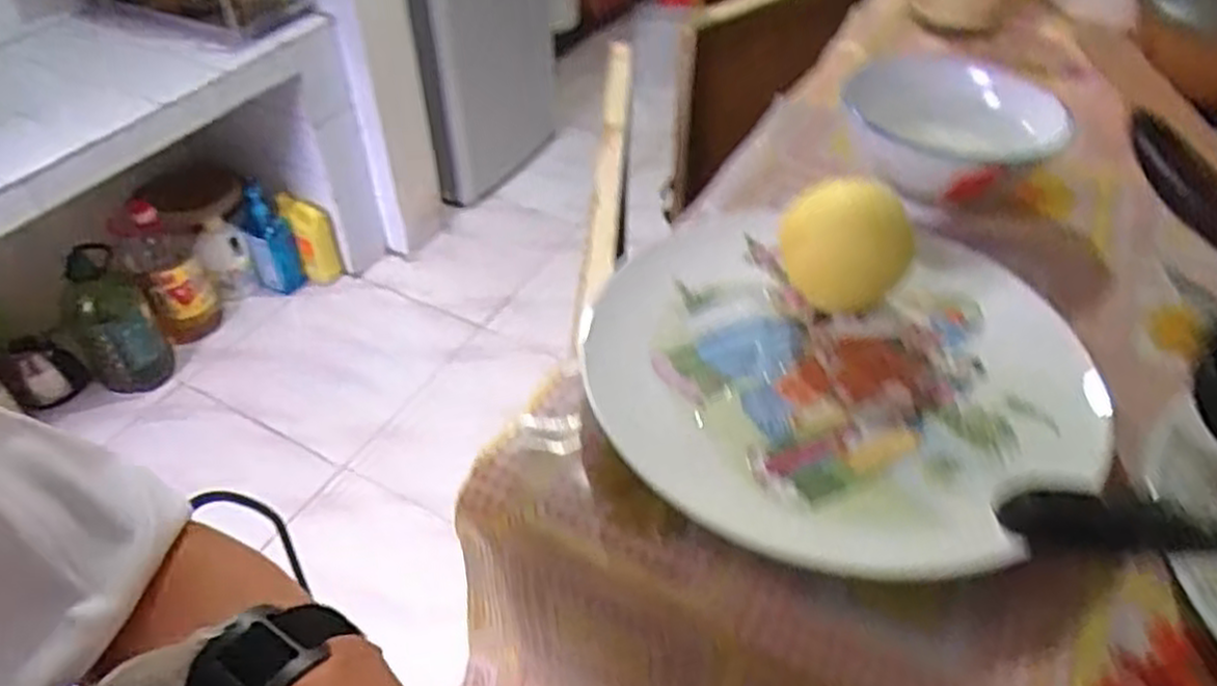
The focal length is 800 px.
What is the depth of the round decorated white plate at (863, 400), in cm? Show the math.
Edges: (581, 364), (1115, 433)
Real span ≈ 29.8 cm
Span in the image = √((1115 − 581)² + (433 − 364)²) = 538 px
Distance from the camera = focal length × real span / span in the image = 800 × 29.8 / 538 = 44.3 cm
